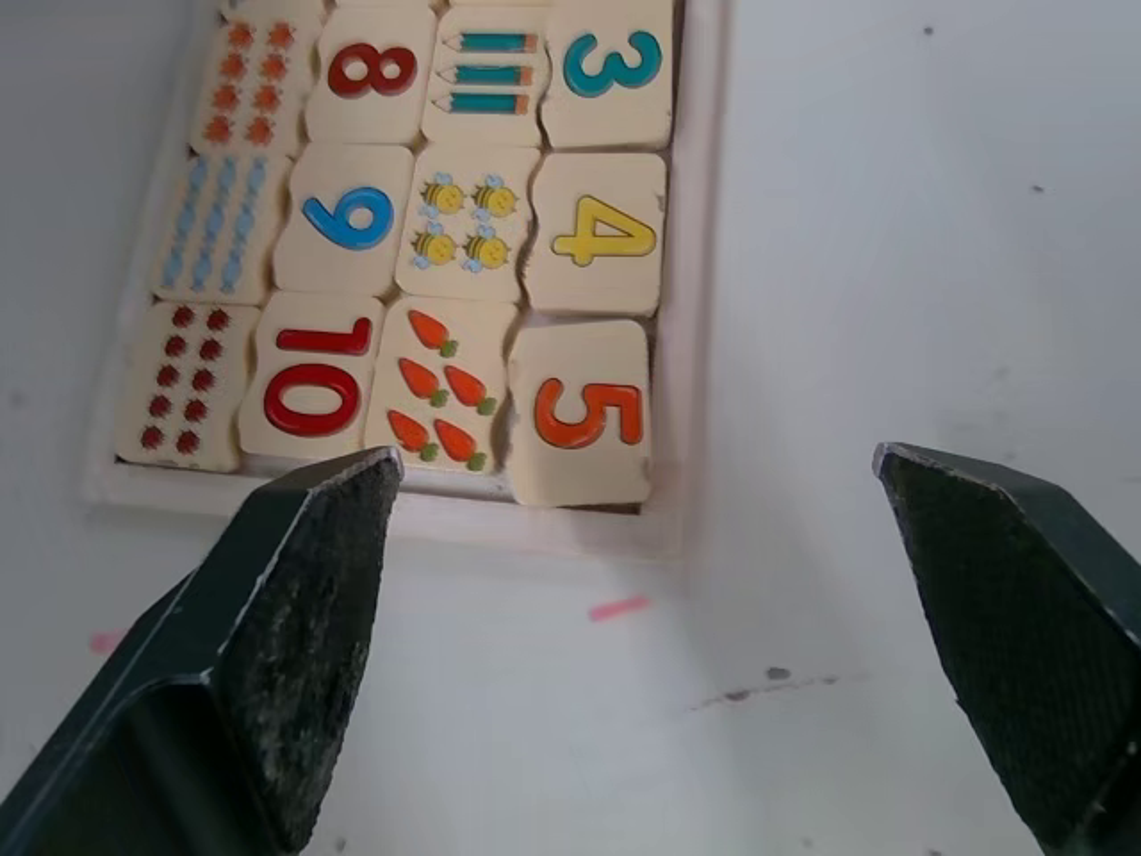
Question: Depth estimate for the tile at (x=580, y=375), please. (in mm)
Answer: approx. 140 millimeters

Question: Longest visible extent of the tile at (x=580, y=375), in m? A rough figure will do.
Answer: approx. 0.04 meters

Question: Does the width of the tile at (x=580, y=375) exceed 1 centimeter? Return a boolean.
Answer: true

